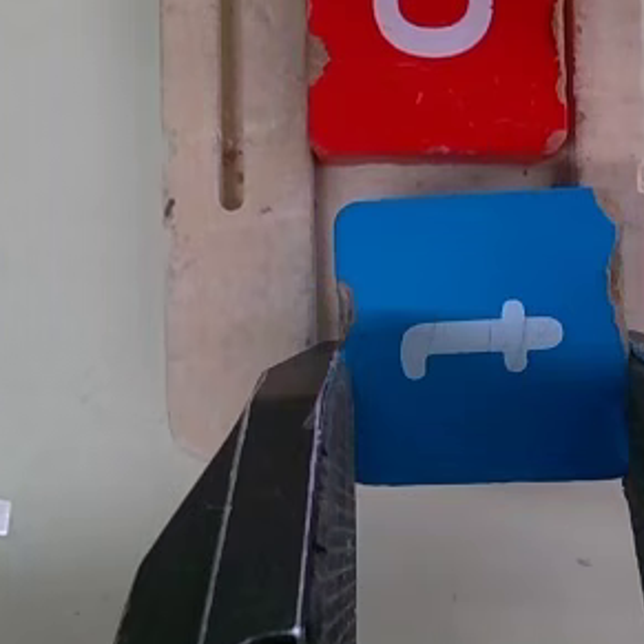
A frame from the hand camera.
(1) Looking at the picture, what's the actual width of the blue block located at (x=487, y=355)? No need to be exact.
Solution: I'd put it at 3cm.
